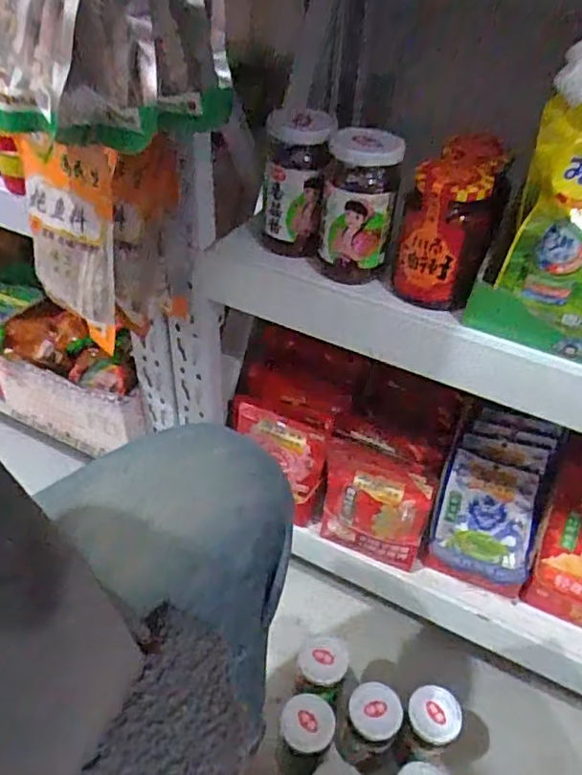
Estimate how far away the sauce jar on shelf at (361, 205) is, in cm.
50.3
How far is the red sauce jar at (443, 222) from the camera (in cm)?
49.4
